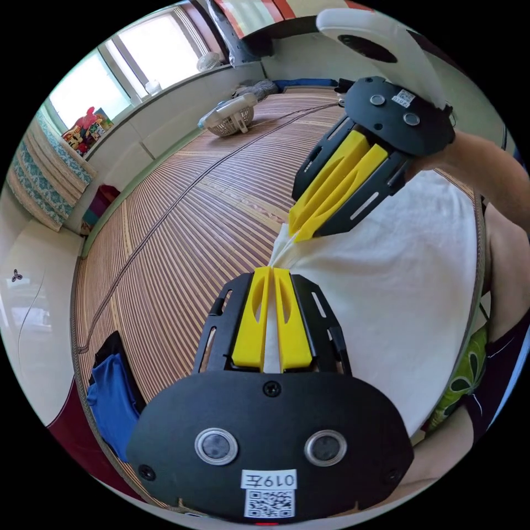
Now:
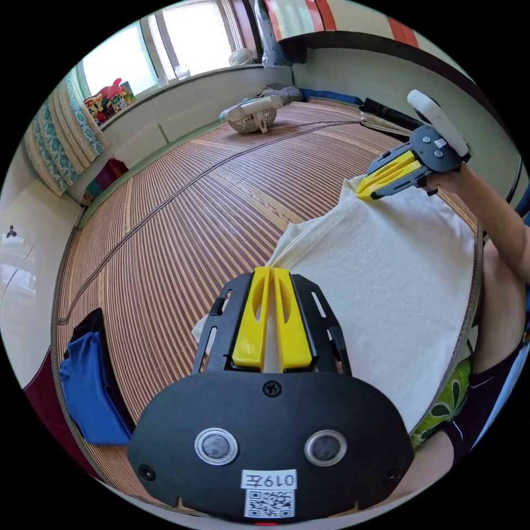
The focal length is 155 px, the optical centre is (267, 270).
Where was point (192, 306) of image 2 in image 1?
[201, 316]
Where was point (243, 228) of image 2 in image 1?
[237, 234]
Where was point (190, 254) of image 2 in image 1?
[191, 268]
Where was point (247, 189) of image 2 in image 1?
[235, 194]
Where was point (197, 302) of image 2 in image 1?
[204, 312]
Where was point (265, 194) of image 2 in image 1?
[253, 196]
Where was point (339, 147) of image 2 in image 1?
[321, 134]
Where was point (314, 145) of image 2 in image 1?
[296, 136]
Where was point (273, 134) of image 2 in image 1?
[254, 133]
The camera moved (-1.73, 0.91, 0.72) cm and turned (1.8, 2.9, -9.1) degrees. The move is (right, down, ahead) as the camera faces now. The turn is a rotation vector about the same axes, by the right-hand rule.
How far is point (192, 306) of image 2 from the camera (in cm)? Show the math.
Match in image 1: (201, 316)
Lens distortion: too large to triangulate
Estimated depth ≈ 23.2 cm
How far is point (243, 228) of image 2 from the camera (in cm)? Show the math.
Match in image 1: (237, 234)
Lens distortion: small
With the camera's turn undone = (237, 234) rotated by (-1.8, -2.9, 9.1) degrees = (235, 234)
Parallax in x = 235 - 243 = -8 px, too small to triangulate
Estimated depth ≈ 28.3 cm
